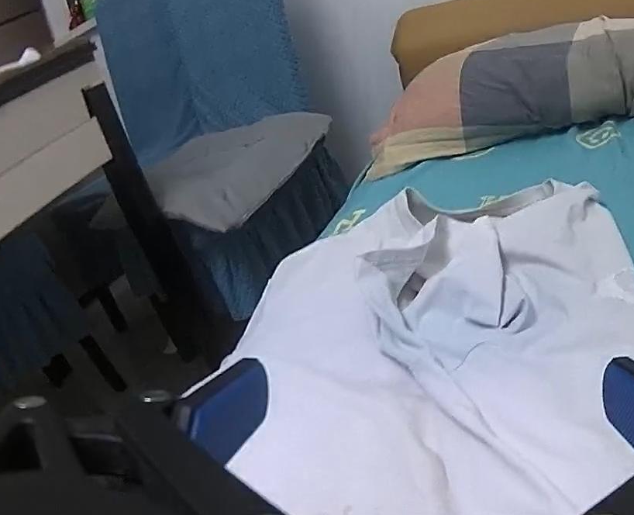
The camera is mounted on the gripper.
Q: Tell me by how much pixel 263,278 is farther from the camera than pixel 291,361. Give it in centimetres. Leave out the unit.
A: 60.1
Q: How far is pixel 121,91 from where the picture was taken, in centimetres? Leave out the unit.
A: 164.6
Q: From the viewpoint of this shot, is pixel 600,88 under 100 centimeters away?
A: Yep.
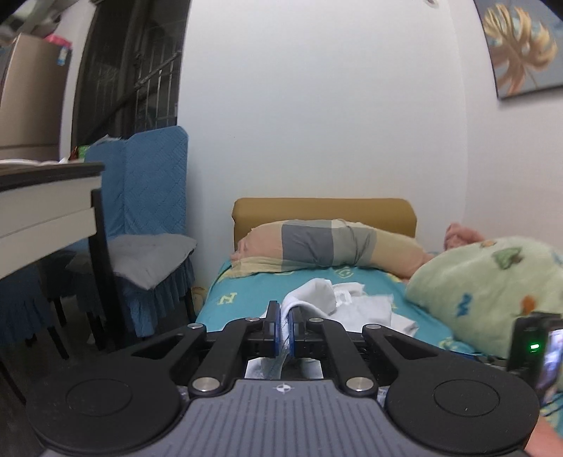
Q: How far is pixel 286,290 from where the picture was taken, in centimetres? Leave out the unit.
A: 68.1
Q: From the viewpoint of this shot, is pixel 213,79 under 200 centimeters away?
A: Yep.
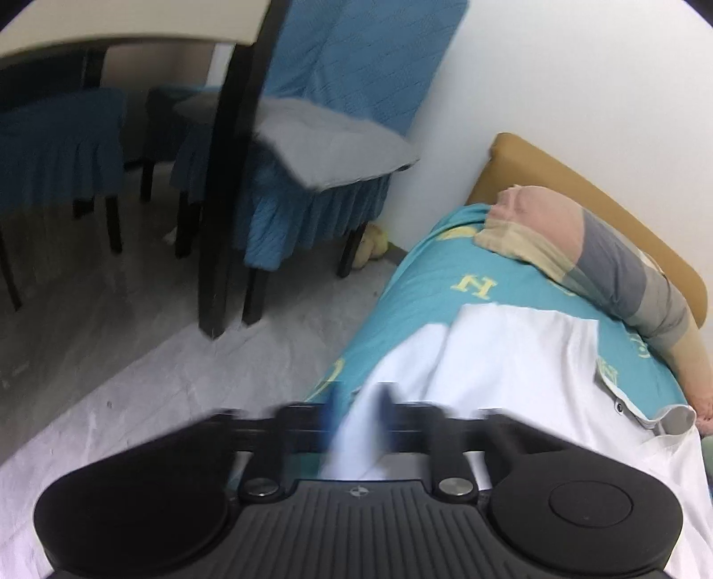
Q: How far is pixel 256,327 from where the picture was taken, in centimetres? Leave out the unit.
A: 74.1
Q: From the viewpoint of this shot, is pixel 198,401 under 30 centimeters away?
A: Nope.
